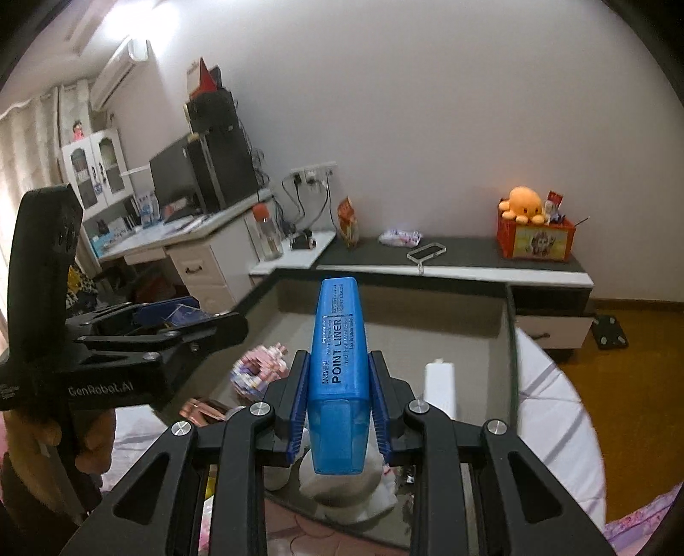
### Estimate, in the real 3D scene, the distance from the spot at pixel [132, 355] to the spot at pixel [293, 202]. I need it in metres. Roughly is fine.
1.3

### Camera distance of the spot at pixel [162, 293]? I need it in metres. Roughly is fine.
2.0

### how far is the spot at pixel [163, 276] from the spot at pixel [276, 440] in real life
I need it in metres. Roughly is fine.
2.6

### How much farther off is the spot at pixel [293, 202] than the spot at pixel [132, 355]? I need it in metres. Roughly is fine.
1.2

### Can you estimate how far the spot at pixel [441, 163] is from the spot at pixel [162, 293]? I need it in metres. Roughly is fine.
2.4

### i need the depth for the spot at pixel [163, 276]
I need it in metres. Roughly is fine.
2.1

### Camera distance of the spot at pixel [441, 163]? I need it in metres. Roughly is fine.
1.0

